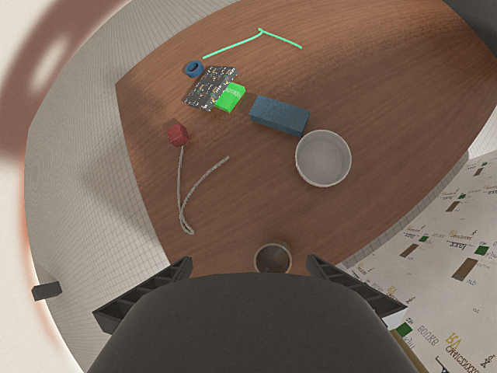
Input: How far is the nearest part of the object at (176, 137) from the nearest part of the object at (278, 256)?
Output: 27.3 cm
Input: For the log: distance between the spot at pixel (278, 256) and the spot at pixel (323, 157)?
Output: 20.6 cm
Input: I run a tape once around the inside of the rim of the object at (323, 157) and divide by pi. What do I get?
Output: 9.6 cm
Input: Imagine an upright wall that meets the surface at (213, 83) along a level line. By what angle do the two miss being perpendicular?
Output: 18 degrees
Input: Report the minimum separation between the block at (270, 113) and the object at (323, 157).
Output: 1.1 cm
